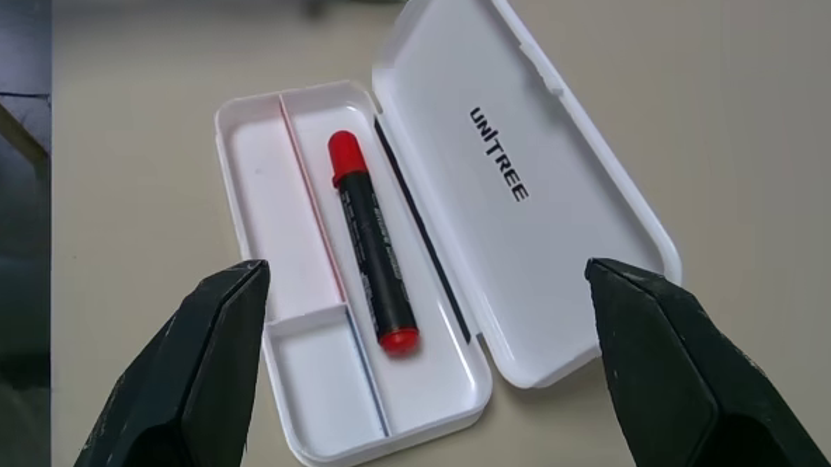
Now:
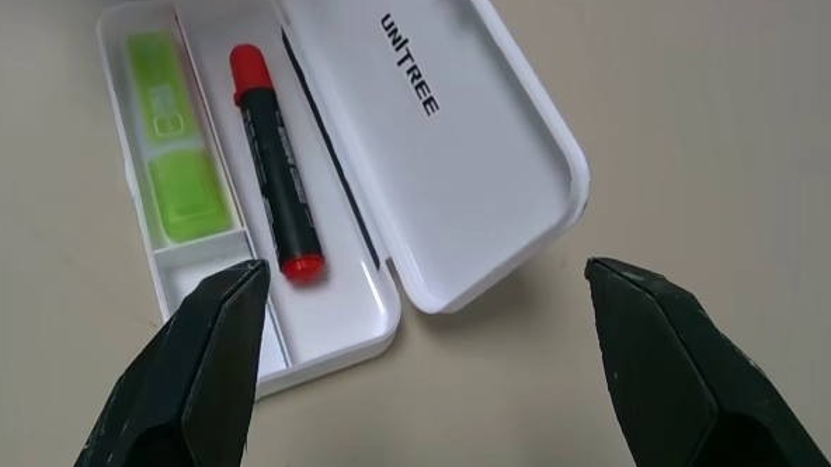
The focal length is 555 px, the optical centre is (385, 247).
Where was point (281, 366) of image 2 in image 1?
[380, 435]
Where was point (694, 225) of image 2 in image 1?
[780, 303]
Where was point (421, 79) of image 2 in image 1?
[510, 167]
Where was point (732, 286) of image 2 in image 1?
[826, 367]
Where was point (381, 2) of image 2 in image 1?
[469, 96]
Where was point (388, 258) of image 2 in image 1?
[478, 333]
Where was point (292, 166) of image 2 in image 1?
[388, 244]
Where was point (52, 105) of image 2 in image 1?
[176, 188]
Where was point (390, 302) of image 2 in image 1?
[481, 375]
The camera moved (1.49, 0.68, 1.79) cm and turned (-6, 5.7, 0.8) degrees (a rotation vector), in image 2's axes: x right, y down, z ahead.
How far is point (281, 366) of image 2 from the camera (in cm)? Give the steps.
Match in image 1: (380, 435)
Lens distortion: small
Without the rotation = (380, 435) rotated by (6, -5.7, -0.8) degrees = (328, 373)
Parallax in x = 328 − 281 = 47 px
Pixels from centre = 328 − 385 = -57 px
Depth = (focal length × move right − pixels from centre × move ahead) / parallax = (555 × 1.49 − (-57) × 1.79) / 47 = (826.95 − (-102.03)) / 47 = 928.98 / 47 = 19.8 cm
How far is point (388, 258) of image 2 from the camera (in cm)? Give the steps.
Match in image 1: (478, 333)
Lens distortion: small
Without the rotation = (478, 333) rotated by (6, -5.7, -0.8) degrees = (422, 273)
Parallax in x = 422 − 388 = 34 px
Pixels from centre = 422 − 385 = 37 px
Depth = (focal length × move right − pixels from centre × move ahead) / parallax = (555 × 1.49 − 37 × 1.79) / 34 = (826.95 − 66.23) / 34 = 760.72 / 34 = 22.4 cm
